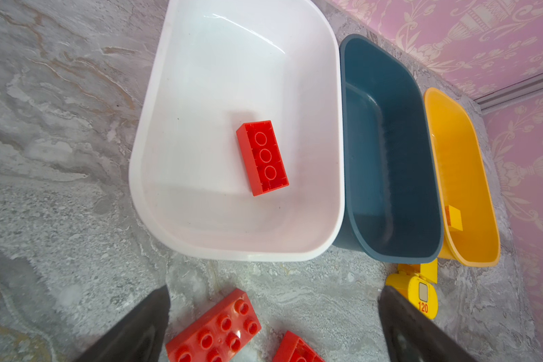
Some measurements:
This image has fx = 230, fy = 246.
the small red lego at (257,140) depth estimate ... 23 centimetres
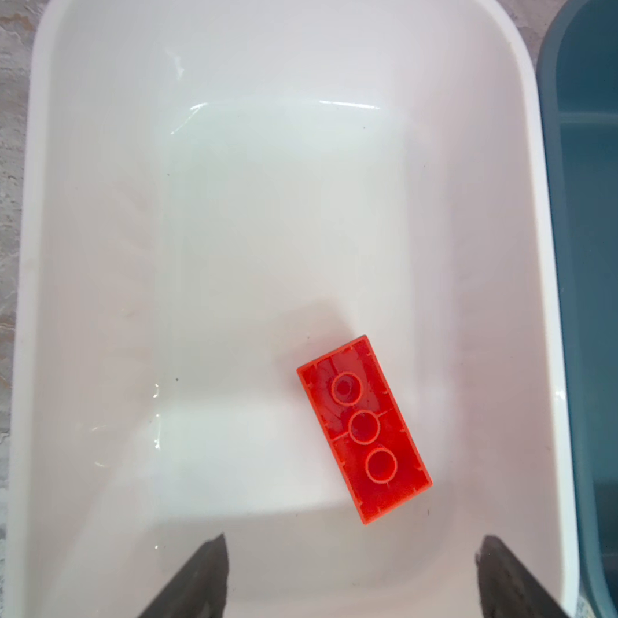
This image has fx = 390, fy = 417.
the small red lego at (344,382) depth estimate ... 16 centimetres
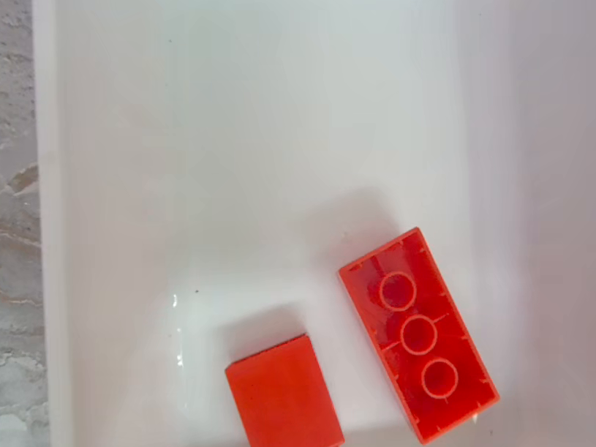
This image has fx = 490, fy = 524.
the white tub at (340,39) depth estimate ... 19 centimetres
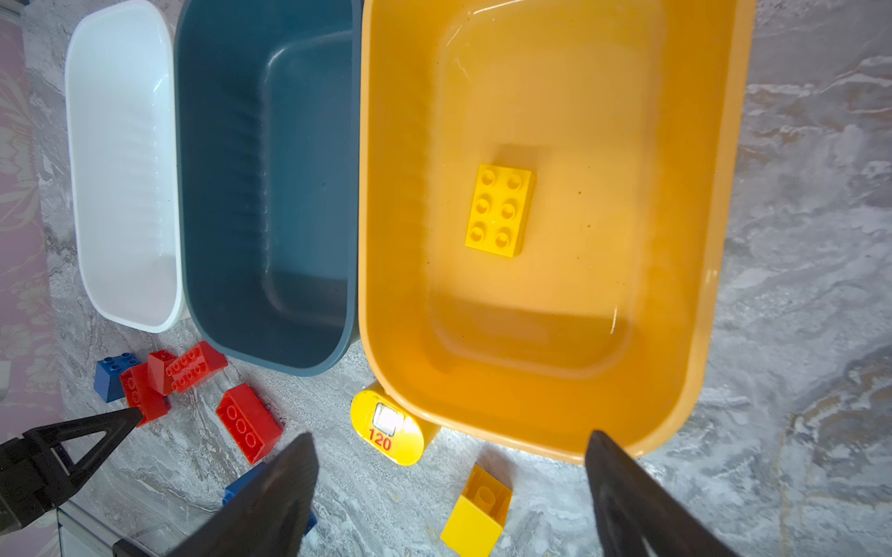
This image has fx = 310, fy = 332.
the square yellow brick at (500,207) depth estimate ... 19 centimetres
